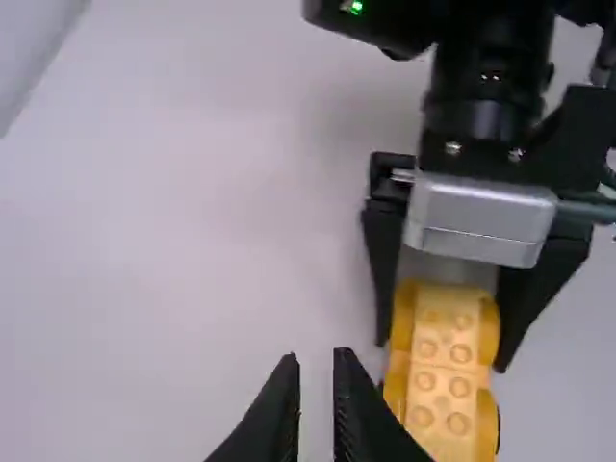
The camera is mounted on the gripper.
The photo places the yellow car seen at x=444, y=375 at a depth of 18.0 centimetres.
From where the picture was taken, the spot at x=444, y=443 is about 17.0 centimetres away.
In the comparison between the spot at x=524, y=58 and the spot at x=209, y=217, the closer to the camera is the spot at x=524, y=58.
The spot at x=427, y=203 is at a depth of 11.5 centimetres.
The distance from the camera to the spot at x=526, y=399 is 20.5 centimetres.
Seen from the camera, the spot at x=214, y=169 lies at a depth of 28.9 centimetres.
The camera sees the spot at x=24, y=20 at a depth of 36.6 centimetres.
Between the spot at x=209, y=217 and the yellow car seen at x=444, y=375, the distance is 18.7 centimetres.
